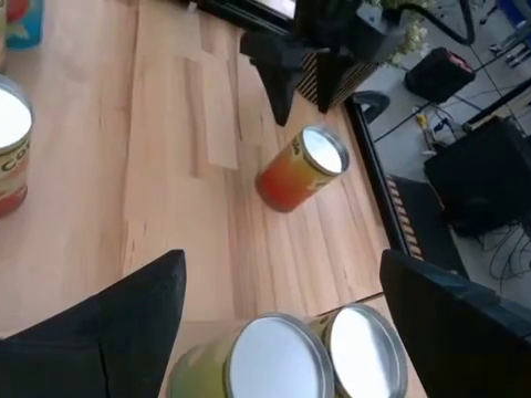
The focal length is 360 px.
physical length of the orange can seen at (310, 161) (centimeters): 11.4
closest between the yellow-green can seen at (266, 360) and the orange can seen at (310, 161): yellow-green can
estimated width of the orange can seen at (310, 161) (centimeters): 5.9
